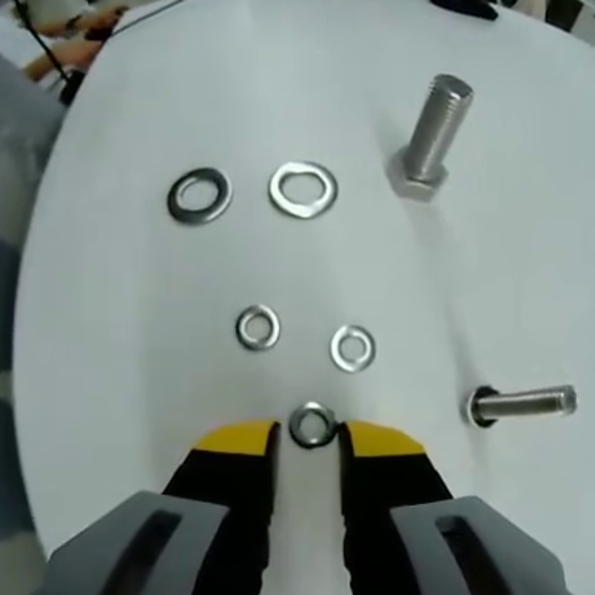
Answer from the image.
The silver washer near (293, 168): how wide? Roughly is fine. Roughly 0.03 metres.
Please report the distance between the lens and the silver washer near (293, 168). Roughly is fine. Roughly 0.17 metres.
What is the depth value of the small washer near (184, 215)? Roughly is fine. Roughly 0.16 metres.
